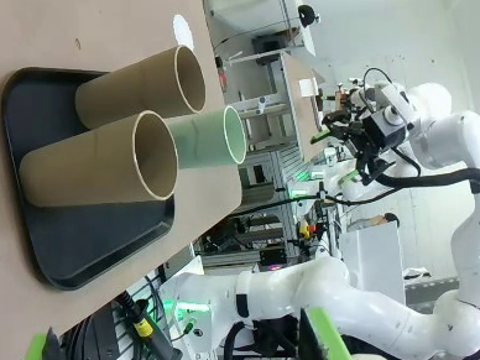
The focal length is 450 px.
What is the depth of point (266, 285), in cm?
97.6
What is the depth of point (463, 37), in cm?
363.2
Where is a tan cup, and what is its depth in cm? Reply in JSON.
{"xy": [163, 84], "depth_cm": 51.5}
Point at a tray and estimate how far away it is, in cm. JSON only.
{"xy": [79, 241], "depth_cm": 52.6}
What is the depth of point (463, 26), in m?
3.577
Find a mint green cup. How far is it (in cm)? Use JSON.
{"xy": [208, 137], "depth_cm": 62.5}
